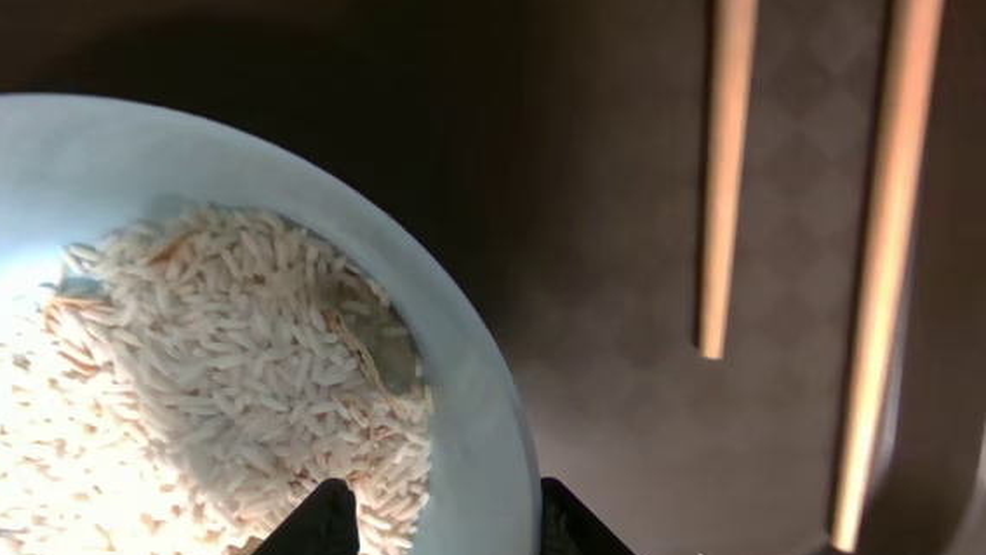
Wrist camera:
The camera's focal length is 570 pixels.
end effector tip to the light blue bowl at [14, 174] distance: 8.3cm
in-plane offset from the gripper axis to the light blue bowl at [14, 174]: 6.2cm left, then 5.4cm up
